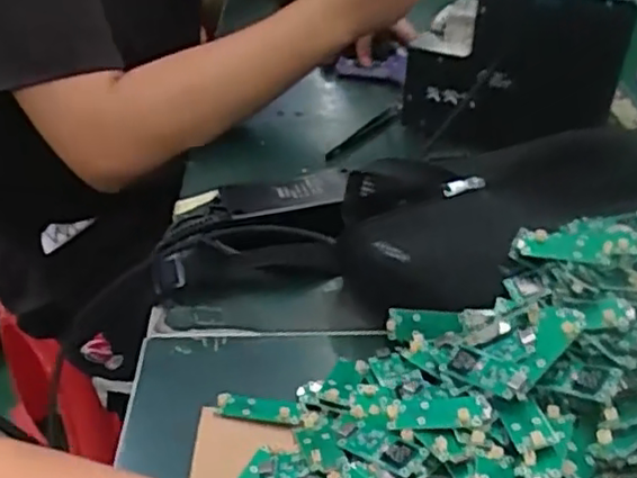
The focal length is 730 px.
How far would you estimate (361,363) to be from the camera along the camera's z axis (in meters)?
0.424

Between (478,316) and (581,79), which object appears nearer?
(478,316)

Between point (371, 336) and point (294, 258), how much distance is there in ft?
0.289

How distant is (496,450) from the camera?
32.9cm

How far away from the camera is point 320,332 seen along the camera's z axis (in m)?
0.460

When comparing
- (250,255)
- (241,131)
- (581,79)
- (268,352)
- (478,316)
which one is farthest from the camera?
(241,131)

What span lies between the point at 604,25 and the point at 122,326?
1.788 ft

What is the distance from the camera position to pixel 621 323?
354 millimetres

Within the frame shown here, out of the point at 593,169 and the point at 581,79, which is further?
the point at 581,79

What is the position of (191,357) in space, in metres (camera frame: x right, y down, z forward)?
(-0.077, 0.073, 0.441)

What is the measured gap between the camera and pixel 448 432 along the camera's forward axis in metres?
0.339

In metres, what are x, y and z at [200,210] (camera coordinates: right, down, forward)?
(-0.086, -0.019, 0.544)

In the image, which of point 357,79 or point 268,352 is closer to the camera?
point 268,352

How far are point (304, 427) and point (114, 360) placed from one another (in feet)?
1.569

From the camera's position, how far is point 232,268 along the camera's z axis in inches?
19.55

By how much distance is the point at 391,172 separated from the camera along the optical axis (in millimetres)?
525

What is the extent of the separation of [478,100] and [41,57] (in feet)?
1.205

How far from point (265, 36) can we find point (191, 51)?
0.207ft

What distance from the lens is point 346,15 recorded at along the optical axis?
2.187 ft

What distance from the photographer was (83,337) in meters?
0.797

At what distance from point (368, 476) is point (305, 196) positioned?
24.9cm

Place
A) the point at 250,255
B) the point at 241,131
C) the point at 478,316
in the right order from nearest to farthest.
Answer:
1. the point at 478,316
2. the point at 250,255
3. the point at 241,131

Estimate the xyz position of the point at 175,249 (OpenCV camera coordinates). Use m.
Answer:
(-0.099, 0.008, 0.511)
